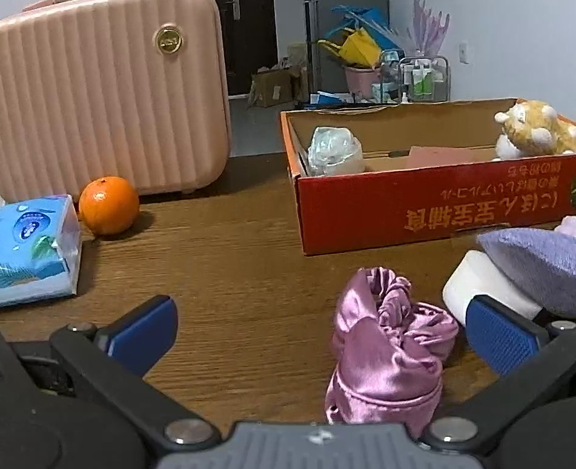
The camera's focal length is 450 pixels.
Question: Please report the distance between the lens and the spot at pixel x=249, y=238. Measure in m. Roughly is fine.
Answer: 0.41

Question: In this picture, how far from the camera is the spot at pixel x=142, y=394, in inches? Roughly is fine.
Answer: 3

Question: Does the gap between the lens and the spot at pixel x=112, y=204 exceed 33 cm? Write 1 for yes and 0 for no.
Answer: 1

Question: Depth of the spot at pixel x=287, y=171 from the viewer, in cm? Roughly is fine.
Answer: 55

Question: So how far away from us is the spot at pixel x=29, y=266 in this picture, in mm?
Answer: 315

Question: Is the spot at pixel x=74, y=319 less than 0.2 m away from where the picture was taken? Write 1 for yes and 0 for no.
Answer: 0

